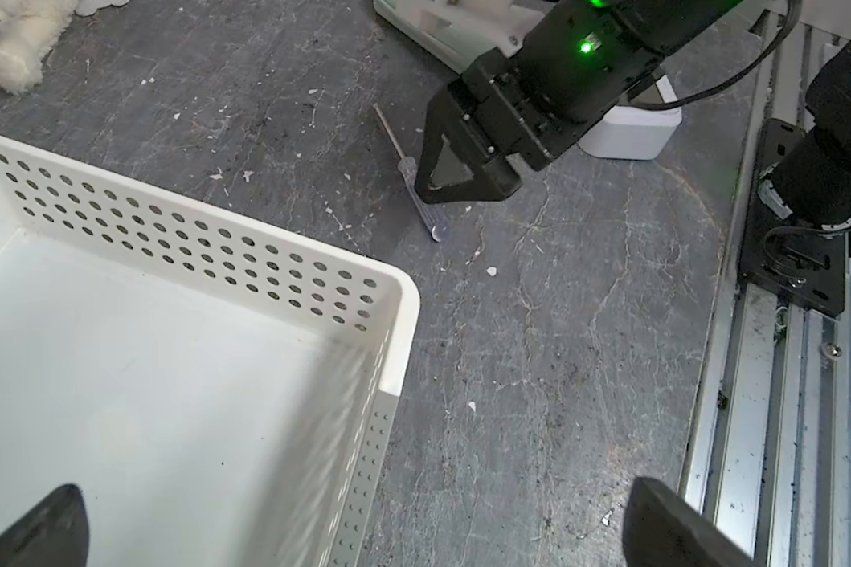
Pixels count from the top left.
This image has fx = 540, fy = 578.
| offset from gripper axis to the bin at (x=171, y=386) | Left 0.114 m; down 0.149 m. |
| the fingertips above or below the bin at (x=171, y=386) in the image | Below. |
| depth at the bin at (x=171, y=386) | 0.334 m. |
